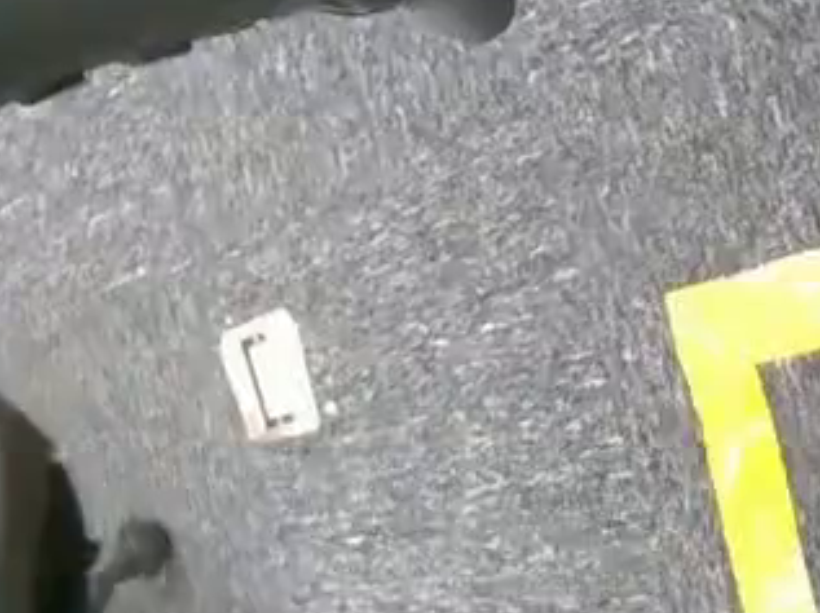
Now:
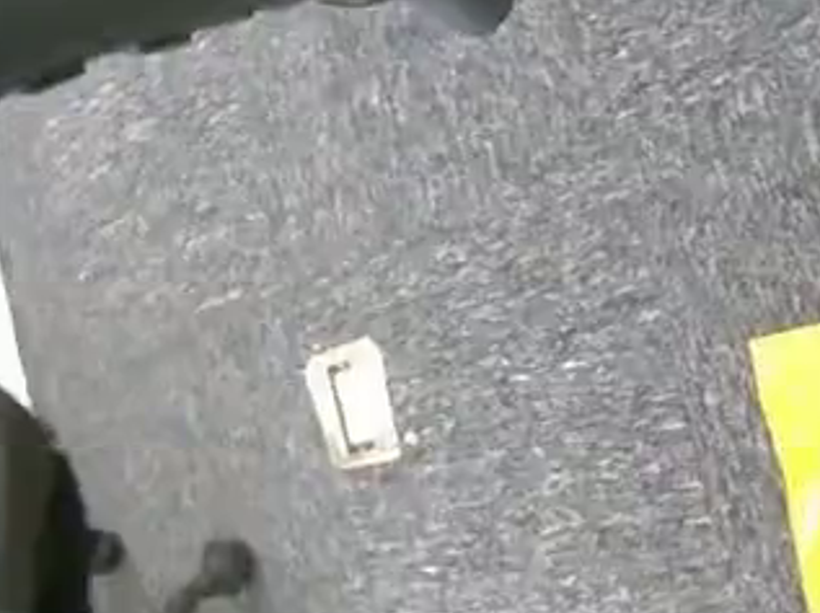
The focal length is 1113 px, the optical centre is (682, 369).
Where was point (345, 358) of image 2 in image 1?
[259, 330]
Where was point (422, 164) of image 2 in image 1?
[333, 130]
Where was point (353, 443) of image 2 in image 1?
[270, 417]
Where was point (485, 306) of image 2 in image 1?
[401, 272]
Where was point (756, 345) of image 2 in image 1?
[672, 299]
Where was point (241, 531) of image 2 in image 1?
[158, 511]
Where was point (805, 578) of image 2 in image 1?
[726, 526]
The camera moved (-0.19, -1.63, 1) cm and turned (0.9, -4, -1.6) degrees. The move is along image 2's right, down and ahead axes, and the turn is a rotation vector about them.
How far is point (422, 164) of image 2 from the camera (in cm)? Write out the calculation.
Match in image 1: (333, 130)
Lens distortion: small
Corrected for the turn = (333, 130) rotated by (-0.9, 4, 1.6) degrees = (424, 144)
Disparity in y = 144 - 164 = -20 px
Pixels from centre = 144 - 369 = -225 px
Depth = (focal length · move down - pixels from centre · move ahead) / disparity = (1113 · (-1.63) - (-225) · 1) / (-20) = (-1814.19 - (-225)) / (-20) = -1589.19 / (-20) = 79.5 cm
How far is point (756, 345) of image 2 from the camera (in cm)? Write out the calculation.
Match in image 1: (672, 299)
Lens distortion: small
Corrected for the turn = (672, 299) rotated by (-0.9, 4, 1.6) degrees = (751, 317)
Disparity in y = 317 - 345 = -28 px
Pixels from centre = 317 - 369 = -52 px
Depth = (focal length · move down - pixels from centre · move ahead) / disparity = (1113 · (-1.63) - (-52) · 1) / (-28) = (-1814.19 - (-52)) / (-28) = -1762.19 / (-28) = 62.9 cm
